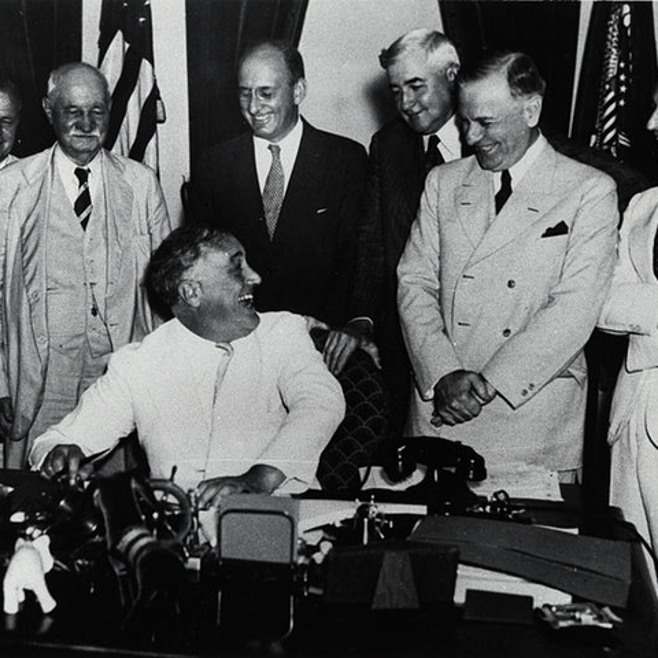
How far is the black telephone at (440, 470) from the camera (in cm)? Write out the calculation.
Edge pixels: (383, 471), (486, 471)
Actual size across the view ≈ 23.4 cm
Apparent size = 486 − 383 = 103 px
Focal length ≈ 1070 px
Distance = focal length × actual size ÷ apparent size = 1070 × 23.4 ÷ 103 = 243.1 cm
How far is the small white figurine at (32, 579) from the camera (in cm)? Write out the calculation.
Edge pixels: (44, 534), (45, 614)
Actual size across the view ≈ 14.2 cm
Apparent size = √((45 − 44)² + (614 − 534)²) = 80 px
Distance = focal length × actual size ÷ apparent size = 1070 × 14.2 ÷ 80 = 189.9 cm
